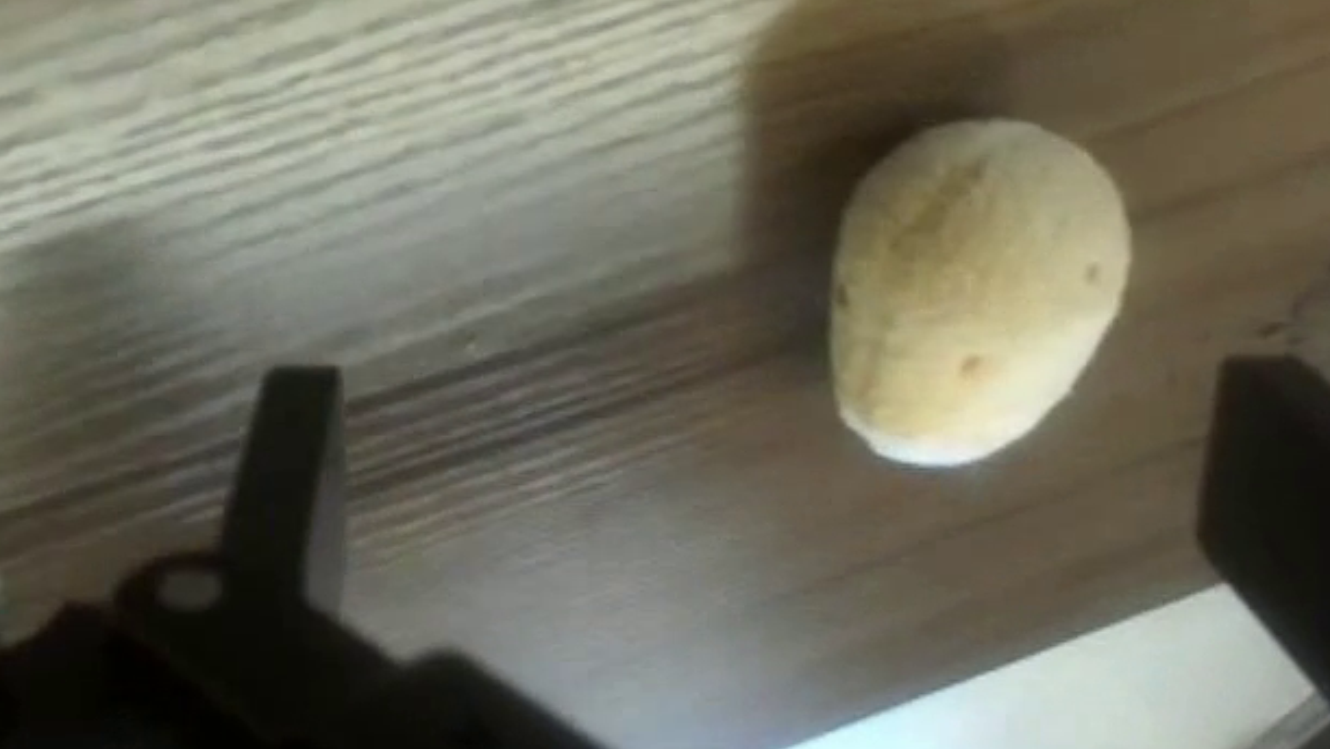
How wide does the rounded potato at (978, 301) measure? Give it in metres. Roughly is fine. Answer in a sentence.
Measured across, the rounded potato at (978, 301) comes to 0.04 metres.

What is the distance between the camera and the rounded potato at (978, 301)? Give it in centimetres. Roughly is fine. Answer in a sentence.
From where the picture was taken, the rounded potato at (978, 301) is about 21 centimetres away.

